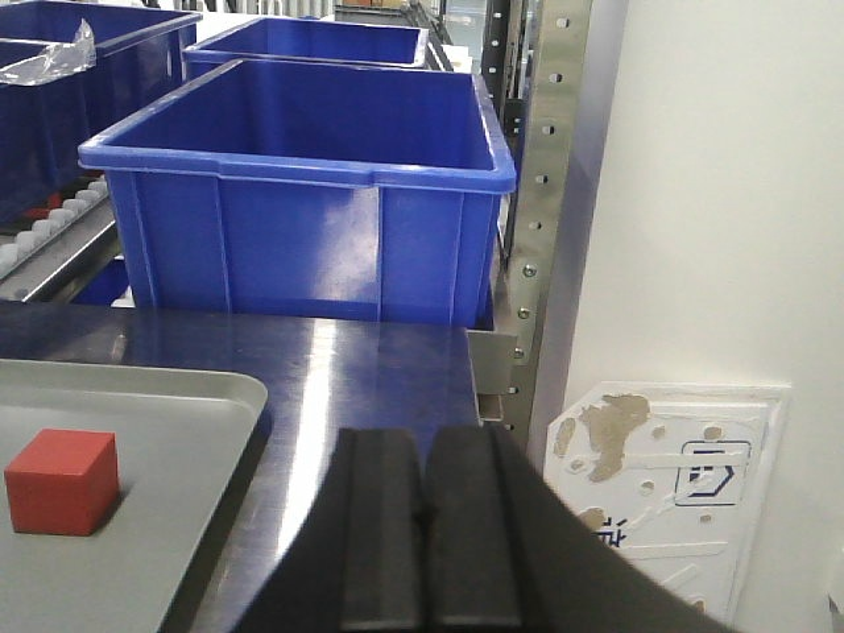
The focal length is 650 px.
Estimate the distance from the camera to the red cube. 11.7 inches.
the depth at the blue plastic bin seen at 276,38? 44.4 inches.
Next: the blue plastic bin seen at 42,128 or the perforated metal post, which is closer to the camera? The perforated metal post.
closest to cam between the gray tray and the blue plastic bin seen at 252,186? The gray tray.
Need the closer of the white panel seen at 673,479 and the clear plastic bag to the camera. The clear plastic bag.
